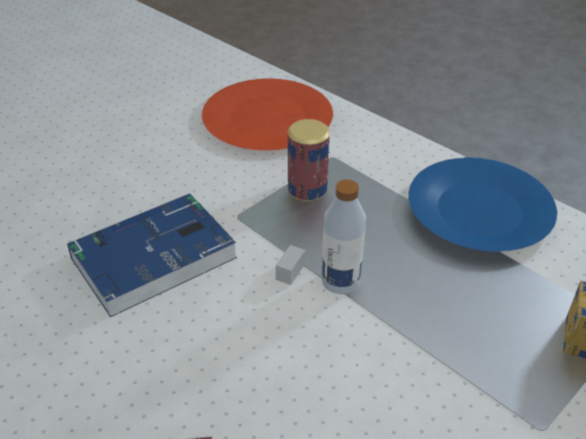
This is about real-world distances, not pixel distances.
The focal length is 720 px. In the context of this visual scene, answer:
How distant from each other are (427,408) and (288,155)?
1.493 feet

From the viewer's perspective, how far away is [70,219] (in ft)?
3.767

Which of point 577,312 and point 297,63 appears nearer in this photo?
point 577,312

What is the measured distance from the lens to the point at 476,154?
238.0 centimetres

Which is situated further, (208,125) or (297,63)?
(297,63)

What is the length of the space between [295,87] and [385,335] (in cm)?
63.2

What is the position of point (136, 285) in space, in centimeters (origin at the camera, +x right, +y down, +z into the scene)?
(-21.6, 9.2, 99.5)

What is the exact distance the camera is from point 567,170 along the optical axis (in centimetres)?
231.5

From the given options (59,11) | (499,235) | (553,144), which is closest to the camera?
(499,235)

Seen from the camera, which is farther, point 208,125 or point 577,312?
point 208,125

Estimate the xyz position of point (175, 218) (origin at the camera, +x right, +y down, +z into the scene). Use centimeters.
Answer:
(-18.1, -0.2, 110.2)

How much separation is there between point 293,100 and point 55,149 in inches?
17.97

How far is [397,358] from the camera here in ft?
3.096

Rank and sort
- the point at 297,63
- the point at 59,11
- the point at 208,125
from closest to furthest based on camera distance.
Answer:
the point at 208,125 → the point at 59,11 → the point at 297,63

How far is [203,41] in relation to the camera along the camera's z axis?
1.598 metres

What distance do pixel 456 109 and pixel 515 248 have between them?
1.599 m

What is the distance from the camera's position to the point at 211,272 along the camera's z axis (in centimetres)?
106.1

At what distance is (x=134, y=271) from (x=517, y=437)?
1.807ft

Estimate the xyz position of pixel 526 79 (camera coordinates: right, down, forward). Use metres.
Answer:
(0.894, -0.537, 2.745)

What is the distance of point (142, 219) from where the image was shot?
1.100 m

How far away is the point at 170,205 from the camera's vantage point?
3.690 feet

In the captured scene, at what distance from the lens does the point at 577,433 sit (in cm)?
86.1

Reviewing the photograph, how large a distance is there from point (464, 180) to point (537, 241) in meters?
0.184
